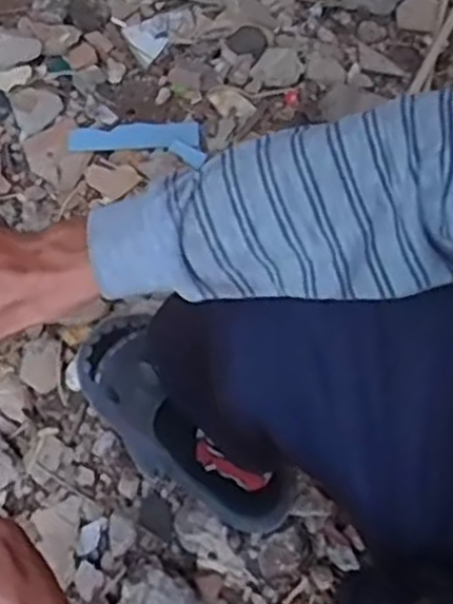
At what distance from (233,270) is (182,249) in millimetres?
36

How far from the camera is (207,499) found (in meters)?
0.96

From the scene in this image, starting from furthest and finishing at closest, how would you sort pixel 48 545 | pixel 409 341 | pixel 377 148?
pixel 48 545 > pixel 409 341 > pixel 377 148

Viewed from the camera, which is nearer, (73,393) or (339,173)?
(339,173)

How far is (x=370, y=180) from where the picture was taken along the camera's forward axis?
1.386ft

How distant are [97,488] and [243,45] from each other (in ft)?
2.37

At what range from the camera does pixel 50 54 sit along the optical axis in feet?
3.90

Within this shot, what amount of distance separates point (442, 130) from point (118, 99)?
87.5 centimetres

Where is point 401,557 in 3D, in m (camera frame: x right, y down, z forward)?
(0.106, 0.152, 0.540)

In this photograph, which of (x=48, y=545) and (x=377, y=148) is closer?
(x=377, y=148)

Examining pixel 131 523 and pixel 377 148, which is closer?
pixel 377 148

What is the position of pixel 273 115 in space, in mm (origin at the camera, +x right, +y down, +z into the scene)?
(76, -299, 1229)

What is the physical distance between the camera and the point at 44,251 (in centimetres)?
45.1

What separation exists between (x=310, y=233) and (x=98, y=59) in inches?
34.92

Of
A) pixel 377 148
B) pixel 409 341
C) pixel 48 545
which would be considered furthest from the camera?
pixel 48 545

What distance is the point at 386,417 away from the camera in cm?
52.6

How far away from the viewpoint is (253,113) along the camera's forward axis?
1221 millimetres

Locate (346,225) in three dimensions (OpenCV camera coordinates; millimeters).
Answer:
(65, -44, 436)

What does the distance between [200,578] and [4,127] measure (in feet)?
2.22

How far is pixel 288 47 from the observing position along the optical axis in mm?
1260

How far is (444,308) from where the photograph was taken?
0.52m

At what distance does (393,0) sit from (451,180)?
1060 mm

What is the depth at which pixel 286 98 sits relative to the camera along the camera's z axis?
1.23m
